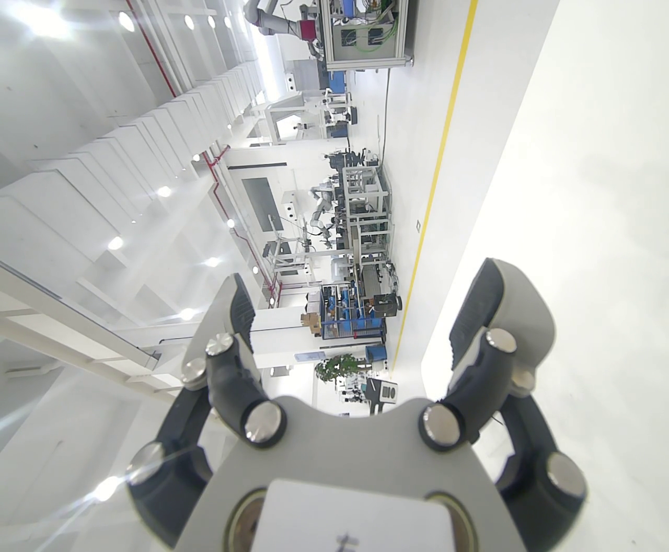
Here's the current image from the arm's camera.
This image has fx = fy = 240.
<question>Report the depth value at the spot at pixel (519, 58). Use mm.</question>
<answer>1080 mm</answer>
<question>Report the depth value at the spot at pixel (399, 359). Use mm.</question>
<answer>4282 mm</answer>
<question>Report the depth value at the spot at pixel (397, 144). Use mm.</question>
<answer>3267 mm</answer>
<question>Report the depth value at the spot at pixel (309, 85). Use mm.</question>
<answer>3825 mm</answer>
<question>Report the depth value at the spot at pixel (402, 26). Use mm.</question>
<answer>2065 mm</answer>
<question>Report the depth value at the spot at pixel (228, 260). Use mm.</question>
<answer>5969 mm</answer>
